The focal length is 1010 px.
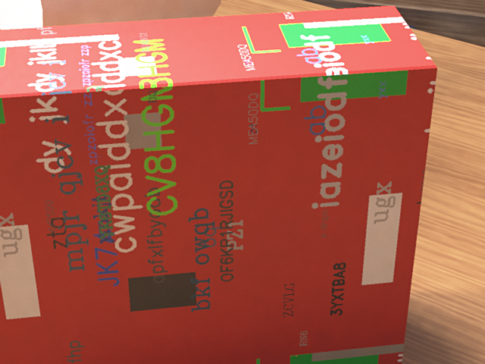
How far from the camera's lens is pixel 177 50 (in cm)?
38.6

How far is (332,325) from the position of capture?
438mm

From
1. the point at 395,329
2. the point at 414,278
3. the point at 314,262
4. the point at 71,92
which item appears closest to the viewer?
the point at 71,92

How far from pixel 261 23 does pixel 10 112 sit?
109 millimetres

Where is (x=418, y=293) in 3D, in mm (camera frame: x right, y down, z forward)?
(88, 56, 505)

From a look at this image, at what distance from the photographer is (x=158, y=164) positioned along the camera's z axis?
1.247ft

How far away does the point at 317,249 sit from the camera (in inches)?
16.31

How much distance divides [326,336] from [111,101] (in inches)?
5.90

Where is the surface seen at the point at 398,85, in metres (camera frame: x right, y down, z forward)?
(0.058, -0.036, 0.378)

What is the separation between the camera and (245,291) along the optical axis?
16.55 inches

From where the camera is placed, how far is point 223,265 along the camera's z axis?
41.1 centimetres

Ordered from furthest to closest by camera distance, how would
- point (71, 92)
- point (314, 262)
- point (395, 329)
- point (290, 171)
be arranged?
point (395, 329) → point (314, 262) → point (290, 171) → point (71, 92)

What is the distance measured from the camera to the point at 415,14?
2607 millimetres

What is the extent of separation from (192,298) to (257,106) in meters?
0.09

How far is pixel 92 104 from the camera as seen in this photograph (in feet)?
1.19

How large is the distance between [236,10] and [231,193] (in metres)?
0.43

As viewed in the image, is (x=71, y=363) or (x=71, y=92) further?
(x=71, y=363)

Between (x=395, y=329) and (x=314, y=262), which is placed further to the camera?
(x=395, y=329)

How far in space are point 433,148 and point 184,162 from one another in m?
0.28

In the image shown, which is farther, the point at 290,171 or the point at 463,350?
the point at 463,350

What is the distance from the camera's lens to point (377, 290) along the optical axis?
431 mm

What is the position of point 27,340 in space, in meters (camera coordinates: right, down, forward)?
(-0.089, 0.065, 0.417)

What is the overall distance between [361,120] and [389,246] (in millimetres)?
63
